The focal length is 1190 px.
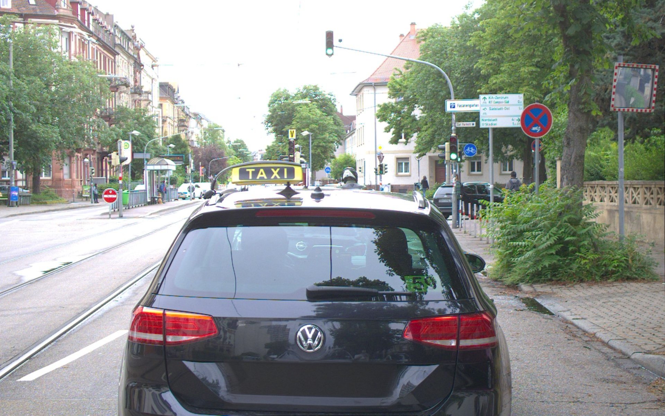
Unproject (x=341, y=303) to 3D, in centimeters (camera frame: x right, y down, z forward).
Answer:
(4, 40, 476)

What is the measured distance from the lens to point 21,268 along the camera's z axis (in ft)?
68.5

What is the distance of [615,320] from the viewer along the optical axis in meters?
13.7

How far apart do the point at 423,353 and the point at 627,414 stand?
154 inches

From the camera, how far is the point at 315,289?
477 centimetres

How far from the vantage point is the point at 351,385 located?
471 centimetres

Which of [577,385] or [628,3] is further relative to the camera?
[628,3]

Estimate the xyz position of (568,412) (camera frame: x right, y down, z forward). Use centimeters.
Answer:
(163, 142, 811)

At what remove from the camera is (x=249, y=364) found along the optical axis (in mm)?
4767

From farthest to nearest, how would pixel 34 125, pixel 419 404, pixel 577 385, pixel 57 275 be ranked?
pixel 34 125 > pixel 57 275 > pixel 577 385 > pixel 419 404

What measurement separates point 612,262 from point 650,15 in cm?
689

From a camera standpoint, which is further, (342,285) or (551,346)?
(551,346)

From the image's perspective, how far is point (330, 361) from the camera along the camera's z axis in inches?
184

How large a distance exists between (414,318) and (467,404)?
1.34 feet

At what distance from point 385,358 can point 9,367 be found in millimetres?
5633

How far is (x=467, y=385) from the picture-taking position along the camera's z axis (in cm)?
474

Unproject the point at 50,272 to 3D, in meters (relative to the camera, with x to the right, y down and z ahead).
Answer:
(-4.62, 1.13, 19.59)

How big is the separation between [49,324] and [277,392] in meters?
8.42

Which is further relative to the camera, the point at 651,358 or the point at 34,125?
the point at 34,125

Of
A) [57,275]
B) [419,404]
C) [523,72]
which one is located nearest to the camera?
[419,404]

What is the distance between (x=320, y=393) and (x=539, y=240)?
44.3 ft

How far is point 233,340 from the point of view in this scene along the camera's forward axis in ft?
15.3

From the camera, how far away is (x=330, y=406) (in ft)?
15.5
